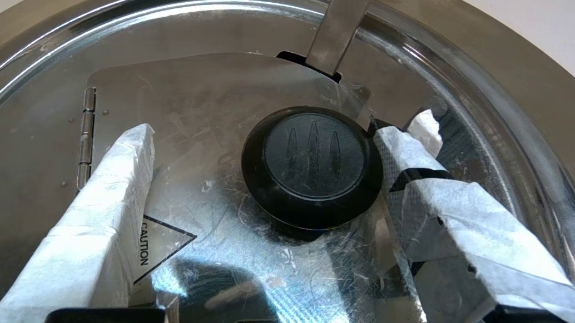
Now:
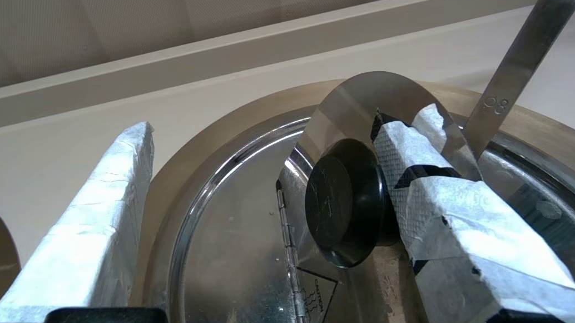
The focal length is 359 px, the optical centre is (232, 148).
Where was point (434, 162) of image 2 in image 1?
on the gripper
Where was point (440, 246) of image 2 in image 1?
on the gripper
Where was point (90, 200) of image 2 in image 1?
on the gripper
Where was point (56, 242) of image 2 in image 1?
on the gripper
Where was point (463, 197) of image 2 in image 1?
on the gripper
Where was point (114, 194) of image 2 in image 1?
on the gripper
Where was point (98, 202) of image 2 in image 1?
on the gripper
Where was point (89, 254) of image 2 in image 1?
on the gripper
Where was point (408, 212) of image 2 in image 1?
on the gripper
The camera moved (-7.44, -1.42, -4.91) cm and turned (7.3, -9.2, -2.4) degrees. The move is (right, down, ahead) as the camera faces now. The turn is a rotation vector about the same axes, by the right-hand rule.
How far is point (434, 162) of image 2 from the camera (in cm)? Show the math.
In image 1: it moves with the camera, so can't triangulate
Depth ≈ 7.9 cm
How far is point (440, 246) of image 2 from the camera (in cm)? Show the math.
In image 1: it moves with the camera, so can't triangulate
Depth ≈ 6.6 cm
